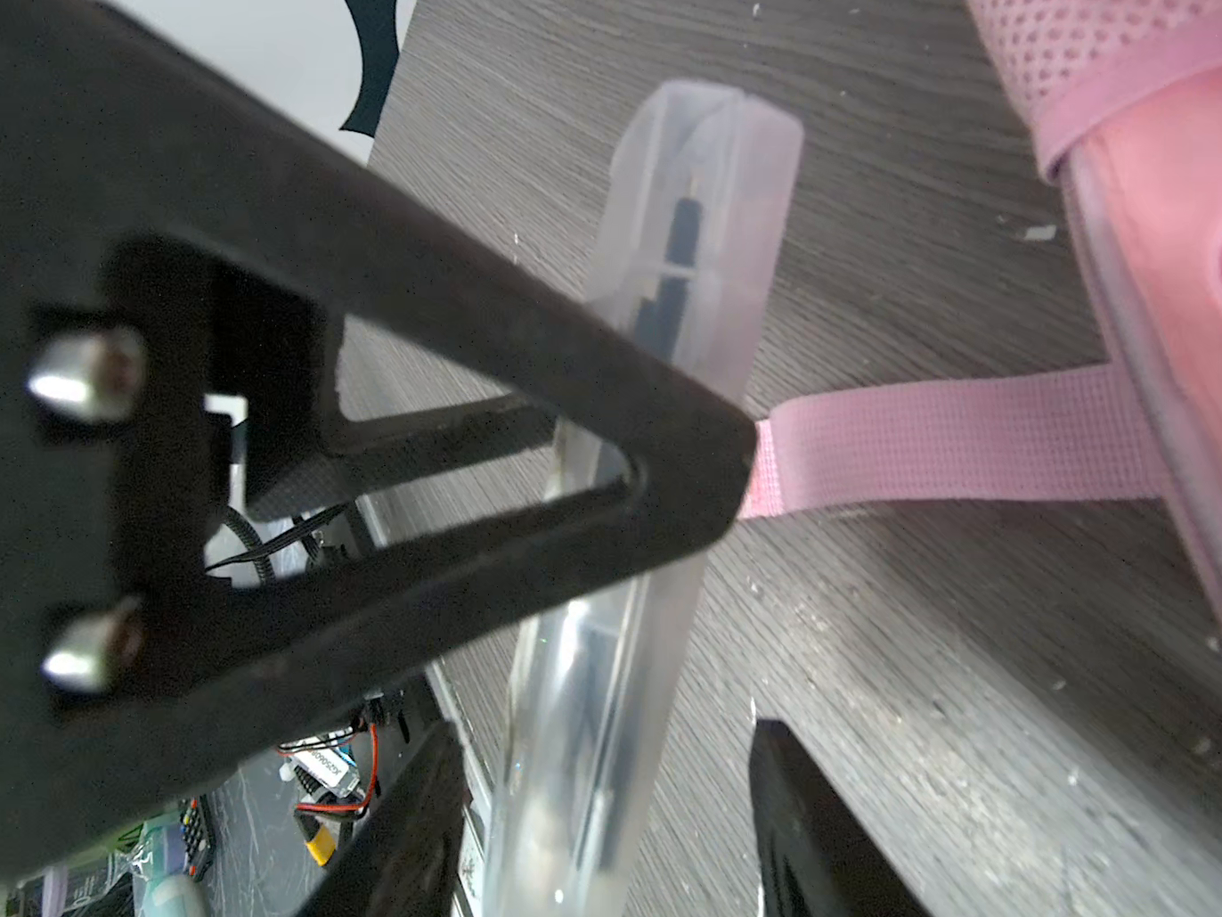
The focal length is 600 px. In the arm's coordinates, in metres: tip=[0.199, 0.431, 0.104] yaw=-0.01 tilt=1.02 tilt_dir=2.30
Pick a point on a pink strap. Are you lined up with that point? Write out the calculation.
Pink strap: at (1048, 434)
Where the gripper would land if lowered straight down: (854, 671)
Gap right in the picture ≈ 0.048 m
Gap up in the picture ≈ 0.049 m
Picture right, in the arm's axes = (cos(yaw), sin(yaw)) = (cos(-0.01), sin(-0.01)) = (1.000, -0.010)
Picture up, in the arm's axes = (-sin(yaw), cos(yaw)) = (0.010, 1.000)
Move = gap right · picture right + gap up · picture up = 0.048 · (1.000, -0.010) + 0.049 · (0.010, 1.000) = (0.048, 0.049) m
New position = tip + move = (0.199, 0.431) + (0.048, 0.049) = (0.247, 0.480) m
Length of the move = √(0.048² + 0.049²) = 0.069 m
Lined up (within 0.02 m)? 0.069 ≥ 0.02, so no
